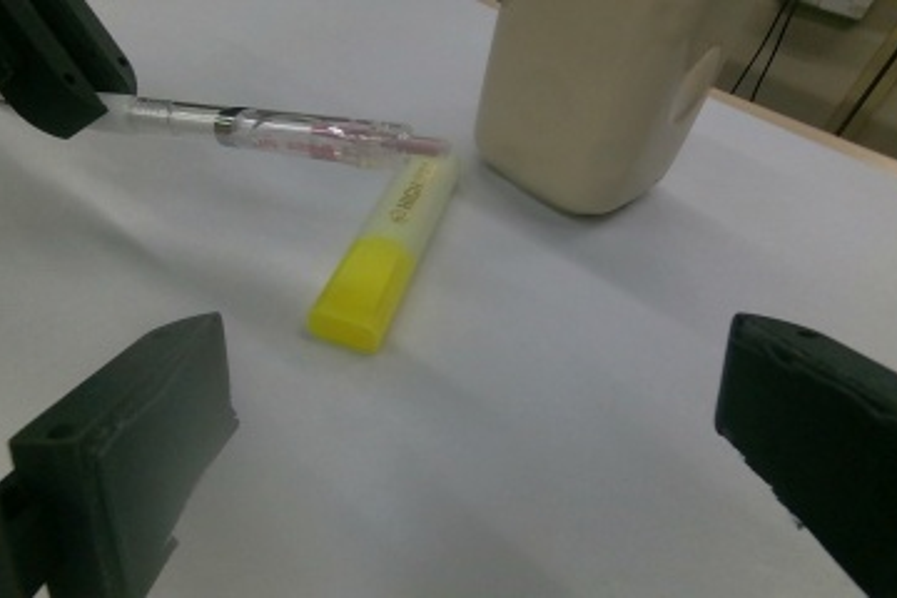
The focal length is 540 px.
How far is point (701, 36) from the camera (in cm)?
18.9
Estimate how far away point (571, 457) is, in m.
0.154
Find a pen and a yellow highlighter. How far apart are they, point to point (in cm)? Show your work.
Pen: pixel (365, 143), depth ≈ 15.6 cm
Yellow highlighter: pixel (350, 317), depth ≈ 16.3 cm
Offset in the image plane ≈ 5.1 cm
Depth offset = 16.3 - 15.6 = 0.7 cm
Distance = √(offset in the image plane² + depth offset²) = √(5.1² + 0.7²) = 5.1 cm
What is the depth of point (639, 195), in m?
0.252
